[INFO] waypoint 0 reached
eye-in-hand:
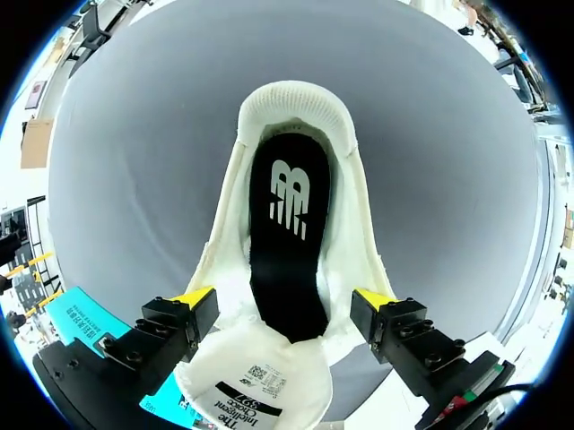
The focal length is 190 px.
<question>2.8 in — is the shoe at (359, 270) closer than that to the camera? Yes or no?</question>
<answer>no</answer>
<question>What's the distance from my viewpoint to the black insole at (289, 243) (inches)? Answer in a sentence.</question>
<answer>In this image, the depth of the black insole at (289, 243) is roughly 5.9 in.</answer>
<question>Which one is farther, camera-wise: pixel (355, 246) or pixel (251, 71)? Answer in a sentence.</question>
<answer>Between pixel (355, 246) and pixel (251, 71), the more distant from the lens is pixel (251, 71).</answer>
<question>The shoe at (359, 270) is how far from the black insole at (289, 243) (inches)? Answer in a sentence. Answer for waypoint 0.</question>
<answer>The shoe at (359, 270) lies at a distance from the black insole at (289, 243) of about 2.6 in.</answer>
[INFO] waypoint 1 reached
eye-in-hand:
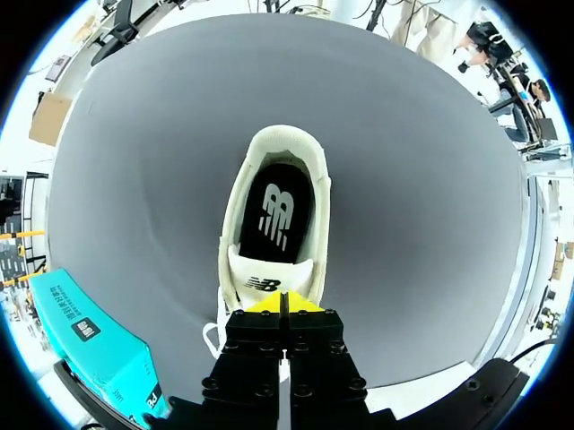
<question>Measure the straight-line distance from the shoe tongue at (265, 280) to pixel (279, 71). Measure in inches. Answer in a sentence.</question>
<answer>From the shoe tongue at (265, 280) to pixel (279, 71) it is 10.5 in.</answer>
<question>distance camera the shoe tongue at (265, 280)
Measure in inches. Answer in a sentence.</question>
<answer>The estimated depth of the shoe tongue at (265, 280) from the camera is 4.7 in.</answer>
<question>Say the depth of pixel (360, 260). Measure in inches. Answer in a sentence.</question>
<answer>The distance between the lens and pixel (360, 260) is 8.4 in.</answer>
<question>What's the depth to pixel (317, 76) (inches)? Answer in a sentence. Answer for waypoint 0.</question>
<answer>From where the picture was taken, pixel (317, 76) is about 6.0 in away.</answer>
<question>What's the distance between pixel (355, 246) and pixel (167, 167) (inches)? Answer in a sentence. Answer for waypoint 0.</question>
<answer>Pixel (355, 246) and pixel (167, 167) are 8.1 in apart.</answer>
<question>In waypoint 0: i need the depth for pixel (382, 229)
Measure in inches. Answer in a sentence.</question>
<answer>The distance from the camera to pixel (382, 229) is 7.0 in.</answer>
